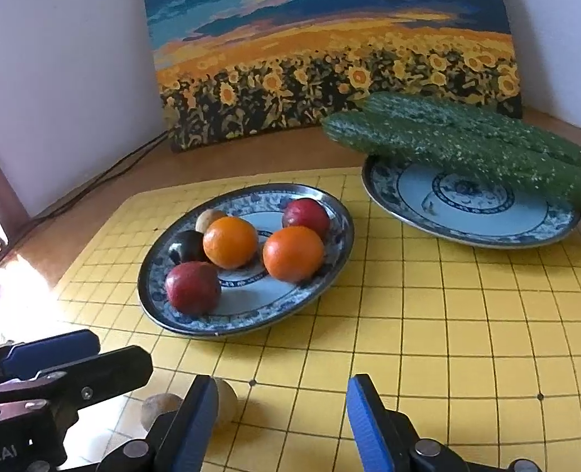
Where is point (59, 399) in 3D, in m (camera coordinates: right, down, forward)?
(-0.078, 0.051, 0.086)

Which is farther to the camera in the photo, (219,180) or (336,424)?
(219,180)

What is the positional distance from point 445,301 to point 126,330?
0.199 metres

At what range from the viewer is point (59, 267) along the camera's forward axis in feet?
1.009

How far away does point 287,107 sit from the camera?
0.425 metres

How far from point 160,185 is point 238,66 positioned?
189 millimetres

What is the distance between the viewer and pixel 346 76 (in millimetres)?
397

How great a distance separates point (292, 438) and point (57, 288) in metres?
0.266

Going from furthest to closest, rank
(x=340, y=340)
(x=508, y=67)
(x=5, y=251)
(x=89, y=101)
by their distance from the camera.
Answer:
(x=89, y=101)
(x=5, y=251)
(x=508, y=67)
(x=340, y=340)

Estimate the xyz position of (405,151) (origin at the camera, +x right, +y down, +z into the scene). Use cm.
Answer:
(8.4, -6.5, 24.0)

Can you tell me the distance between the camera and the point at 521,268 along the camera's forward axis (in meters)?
0.176

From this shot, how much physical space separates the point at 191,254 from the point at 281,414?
11.9 cm

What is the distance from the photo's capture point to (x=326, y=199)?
9.59 inches

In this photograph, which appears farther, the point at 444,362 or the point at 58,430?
the point at 444,362

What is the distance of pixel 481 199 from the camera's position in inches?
8.96

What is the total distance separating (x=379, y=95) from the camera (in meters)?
0.300

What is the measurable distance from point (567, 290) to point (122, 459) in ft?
0.747

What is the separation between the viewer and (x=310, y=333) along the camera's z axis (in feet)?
0.571

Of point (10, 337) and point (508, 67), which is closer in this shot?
point (10, 337)

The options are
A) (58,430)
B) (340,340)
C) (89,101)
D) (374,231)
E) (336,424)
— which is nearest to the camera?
(58,430)

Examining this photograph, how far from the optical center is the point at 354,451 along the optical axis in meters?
0.119

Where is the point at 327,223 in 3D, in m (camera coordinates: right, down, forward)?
(0.023, -0.008, 0.211)

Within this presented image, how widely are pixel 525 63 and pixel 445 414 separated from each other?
0.497m
